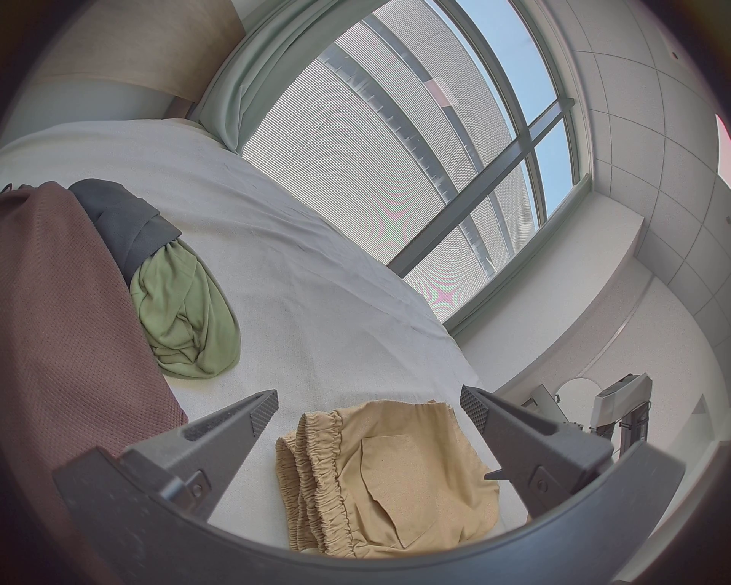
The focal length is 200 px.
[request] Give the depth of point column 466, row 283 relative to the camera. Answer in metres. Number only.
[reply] 1.809
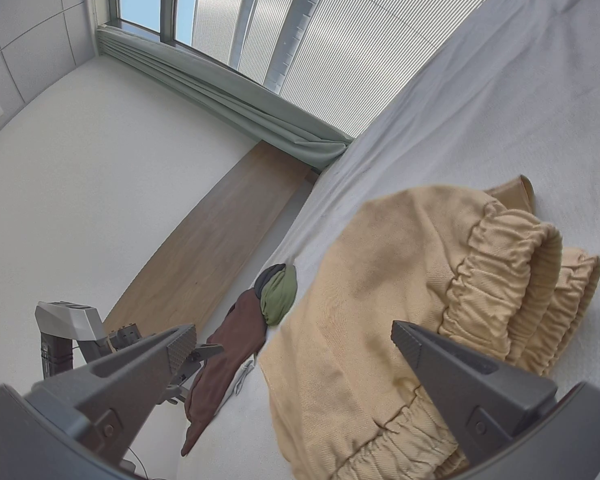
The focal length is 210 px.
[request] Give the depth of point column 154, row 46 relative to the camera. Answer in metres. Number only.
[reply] 0.912
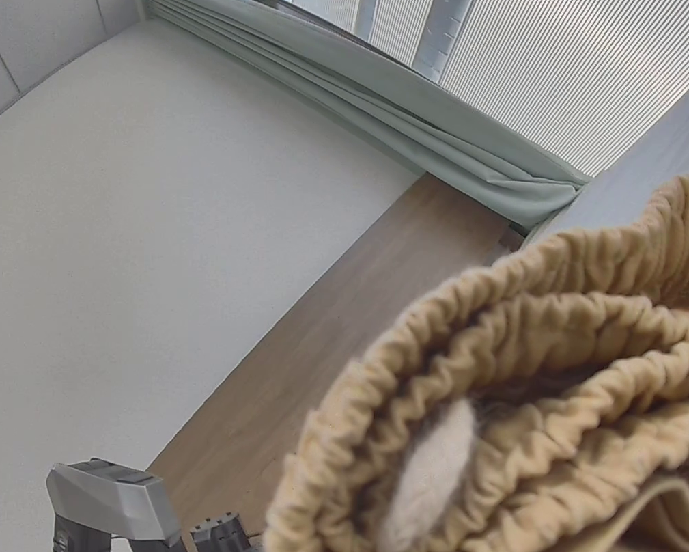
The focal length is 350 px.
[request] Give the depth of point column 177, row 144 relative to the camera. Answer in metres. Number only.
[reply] 1.371
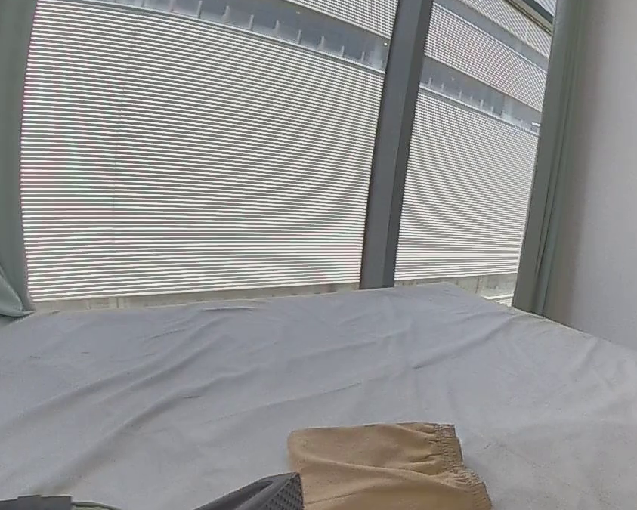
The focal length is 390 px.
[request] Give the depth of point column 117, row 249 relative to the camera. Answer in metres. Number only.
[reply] 1.281
